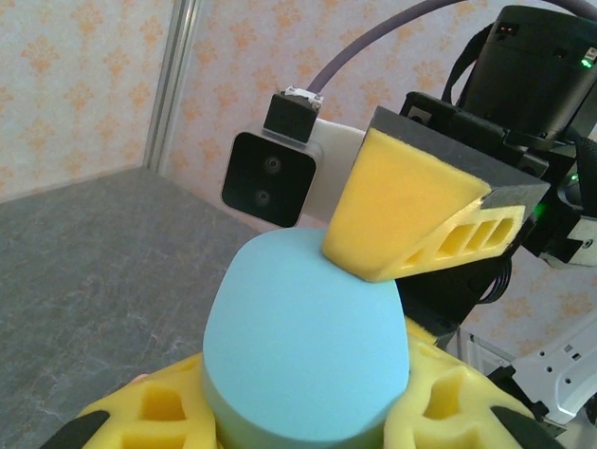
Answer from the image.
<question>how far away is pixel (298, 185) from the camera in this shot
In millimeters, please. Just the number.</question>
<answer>179</answer>
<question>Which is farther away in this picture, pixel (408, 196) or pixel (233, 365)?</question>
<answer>pixel (408, 196)</answer>
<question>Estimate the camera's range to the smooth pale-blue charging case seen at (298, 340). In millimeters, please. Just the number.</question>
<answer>69</answer>
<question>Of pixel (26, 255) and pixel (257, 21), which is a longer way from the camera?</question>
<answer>pixel (257, 21)</answer>
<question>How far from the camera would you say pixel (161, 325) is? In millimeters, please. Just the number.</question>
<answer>492</answer>
